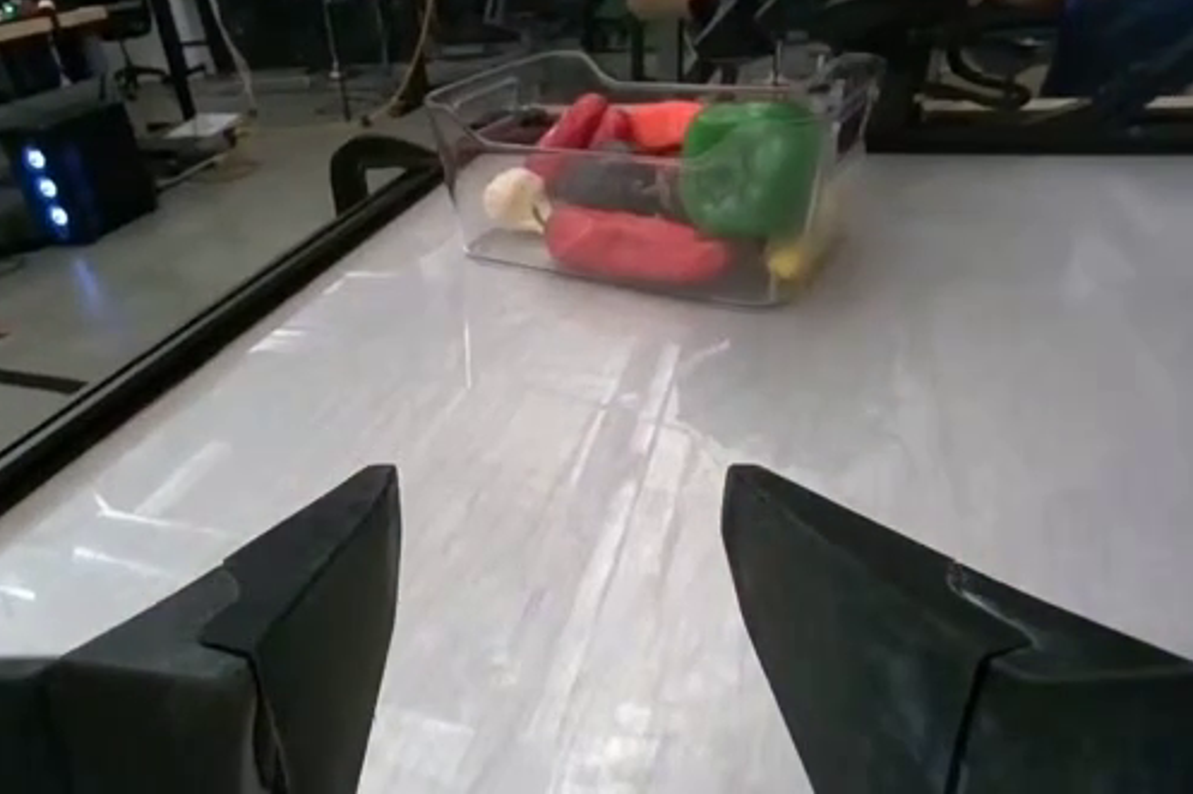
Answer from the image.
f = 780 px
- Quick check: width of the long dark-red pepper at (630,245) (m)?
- 0.038 m
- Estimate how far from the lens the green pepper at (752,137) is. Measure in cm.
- 40.2 cm
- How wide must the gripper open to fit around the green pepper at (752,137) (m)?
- 0.069 m
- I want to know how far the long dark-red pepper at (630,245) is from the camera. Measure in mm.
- 468 mm
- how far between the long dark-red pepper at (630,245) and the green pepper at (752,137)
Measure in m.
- 0.095 m
